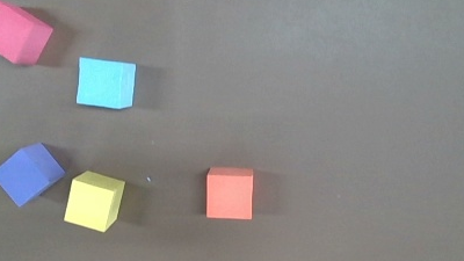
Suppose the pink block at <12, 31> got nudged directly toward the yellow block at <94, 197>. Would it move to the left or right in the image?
Right
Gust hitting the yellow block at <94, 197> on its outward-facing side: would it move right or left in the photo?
Right
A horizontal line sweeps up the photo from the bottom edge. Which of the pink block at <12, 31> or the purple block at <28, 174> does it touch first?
The purple block
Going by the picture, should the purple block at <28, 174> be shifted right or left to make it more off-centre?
Left
